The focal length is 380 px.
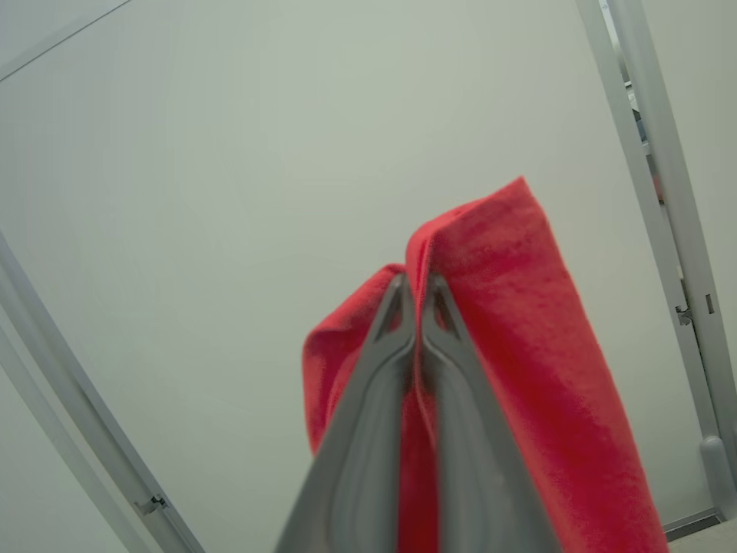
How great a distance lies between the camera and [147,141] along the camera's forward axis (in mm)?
600

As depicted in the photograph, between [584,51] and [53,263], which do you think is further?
[53,263]

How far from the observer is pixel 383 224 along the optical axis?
0.586 m

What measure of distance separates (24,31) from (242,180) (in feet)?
1.351

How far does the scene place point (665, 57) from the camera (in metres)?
0.473

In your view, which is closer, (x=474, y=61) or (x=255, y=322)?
(x=474, y=61)

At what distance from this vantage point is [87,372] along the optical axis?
2.331ft

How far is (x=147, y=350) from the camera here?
0.685m

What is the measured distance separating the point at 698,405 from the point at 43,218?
115.5 centimetres

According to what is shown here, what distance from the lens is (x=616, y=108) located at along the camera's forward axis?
50.2 centimetres

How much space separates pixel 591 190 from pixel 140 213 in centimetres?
70.9

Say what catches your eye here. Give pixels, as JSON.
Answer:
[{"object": "red garment", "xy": [524, 337]}]

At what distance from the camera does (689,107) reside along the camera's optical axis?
19.02 inches

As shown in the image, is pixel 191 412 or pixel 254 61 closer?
pixel 254 61

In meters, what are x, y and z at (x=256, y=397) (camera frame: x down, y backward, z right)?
(0.212, -0.682, -0.194)

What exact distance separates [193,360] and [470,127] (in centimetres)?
60.0

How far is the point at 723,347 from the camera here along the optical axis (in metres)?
0.556

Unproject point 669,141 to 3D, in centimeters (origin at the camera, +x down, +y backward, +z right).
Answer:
(-19.7, -49.8, 43.8)
